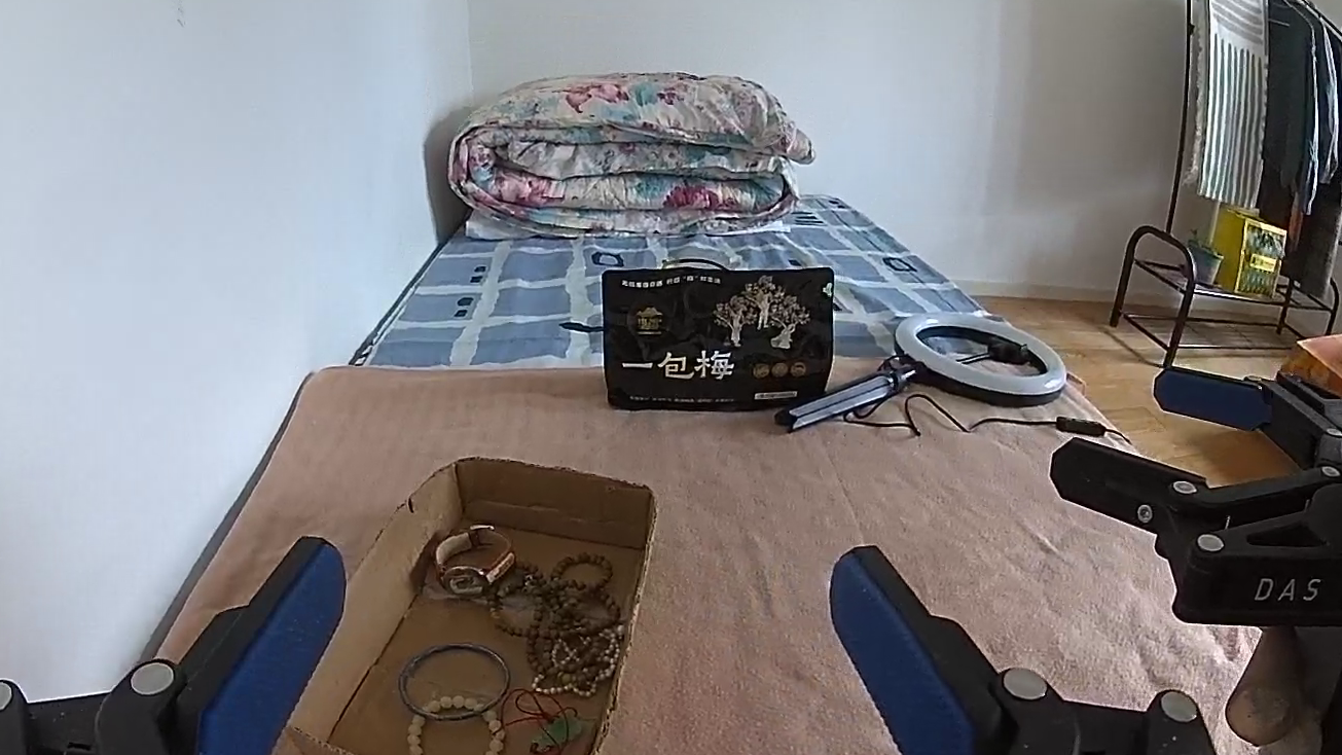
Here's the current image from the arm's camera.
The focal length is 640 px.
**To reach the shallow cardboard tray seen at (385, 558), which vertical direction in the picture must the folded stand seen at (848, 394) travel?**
Down.

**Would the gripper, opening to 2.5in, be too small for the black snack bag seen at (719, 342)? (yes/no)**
Yes.

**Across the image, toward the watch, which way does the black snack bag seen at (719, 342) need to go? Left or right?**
Left.

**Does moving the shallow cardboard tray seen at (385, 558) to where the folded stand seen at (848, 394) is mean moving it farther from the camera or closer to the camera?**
Farther.

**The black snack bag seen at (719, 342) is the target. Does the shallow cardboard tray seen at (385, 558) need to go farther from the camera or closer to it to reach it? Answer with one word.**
Farther.

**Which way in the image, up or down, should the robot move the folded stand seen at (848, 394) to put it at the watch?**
Down.

